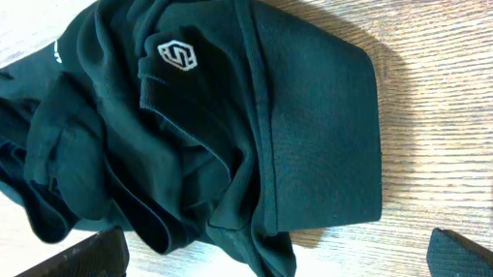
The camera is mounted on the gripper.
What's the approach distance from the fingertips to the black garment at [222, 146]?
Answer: About 7.6 centimeters along the axis.
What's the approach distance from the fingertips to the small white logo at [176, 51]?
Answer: About 8.7 centimeters along the axis.
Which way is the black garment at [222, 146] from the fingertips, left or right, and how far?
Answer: Close to 3.3 centimeters to the left.
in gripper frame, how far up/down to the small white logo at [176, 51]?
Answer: It's 4.1 centimeters up in the gripper's frame.
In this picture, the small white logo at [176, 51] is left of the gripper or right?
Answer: Hmm, left.
